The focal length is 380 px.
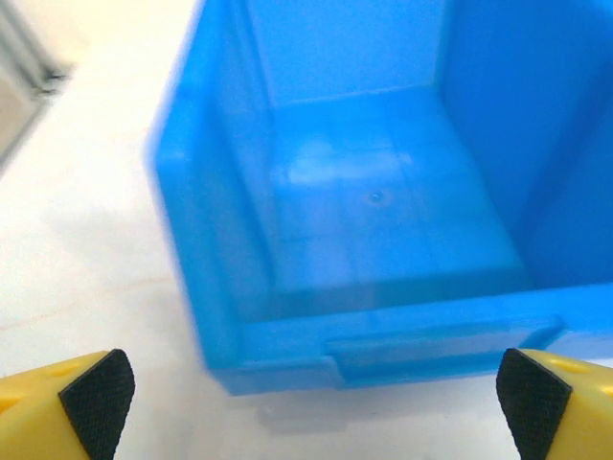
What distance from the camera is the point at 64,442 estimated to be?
0.233ft

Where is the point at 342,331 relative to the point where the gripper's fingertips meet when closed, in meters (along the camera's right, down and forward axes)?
(0.009, -0.003, 0.024)

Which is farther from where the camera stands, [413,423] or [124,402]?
[413,423]

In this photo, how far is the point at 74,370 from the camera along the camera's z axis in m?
0.08

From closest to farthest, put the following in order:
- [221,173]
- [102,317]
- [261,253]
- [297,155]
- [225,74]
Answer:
[221,173], [225,74], [261,253], [102,317], [297,155]

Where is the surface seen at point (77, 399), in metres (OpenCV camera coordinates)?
(-0.046, 0.034, 0.074)

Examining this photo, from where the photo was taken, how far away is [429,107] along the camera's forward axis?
0.884ft

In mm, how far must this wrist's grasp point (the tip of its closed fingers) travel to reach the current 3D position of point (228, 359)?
32

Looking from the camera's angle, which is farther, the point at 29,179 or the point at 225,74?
the point at 29,179

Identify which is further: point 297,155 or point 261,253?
point 297,155

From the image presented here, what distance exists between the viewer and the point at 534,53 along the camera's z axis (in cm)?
16.4

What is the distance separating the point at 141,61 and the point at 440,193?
0.33 m

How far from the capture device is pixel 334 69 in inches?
10.66

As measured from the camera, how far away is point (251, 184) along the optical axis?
171mm

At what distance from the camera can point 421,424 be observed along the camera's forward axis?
14.8cm

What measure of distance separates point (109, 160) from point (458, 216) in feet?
0.81

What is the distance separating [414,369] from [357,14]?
220 millimetres

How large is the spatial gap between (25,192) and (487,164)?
1.031 feet

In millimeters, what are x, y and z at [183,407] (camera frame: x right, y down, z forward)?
(-54, 78, 163)

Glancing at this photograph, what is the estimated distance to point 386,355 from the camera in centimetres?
11.9

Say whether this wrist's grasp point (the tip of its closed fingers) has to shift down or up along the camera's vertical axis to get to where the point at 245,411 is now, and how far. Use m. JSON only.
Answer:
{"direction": "down", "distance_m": 0.042}

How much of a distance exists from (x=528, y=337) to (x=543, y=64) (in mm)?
117

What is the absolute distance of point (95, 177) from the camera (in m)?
0.27

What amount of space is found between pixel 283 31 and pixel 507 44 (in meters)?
0.14

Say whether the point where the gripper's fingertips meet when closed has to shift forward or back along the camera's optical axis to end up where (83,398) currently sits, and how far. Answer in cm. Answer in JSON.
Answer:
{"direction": "back", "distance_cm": 1.7}

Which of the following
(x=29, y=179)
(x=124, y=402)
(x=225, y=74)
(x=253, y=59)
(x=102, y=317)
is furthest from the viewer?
(x=29, y=179)

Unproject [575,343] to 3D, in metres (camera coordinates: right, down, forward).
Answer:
(0.086, 0.037, 0.120)
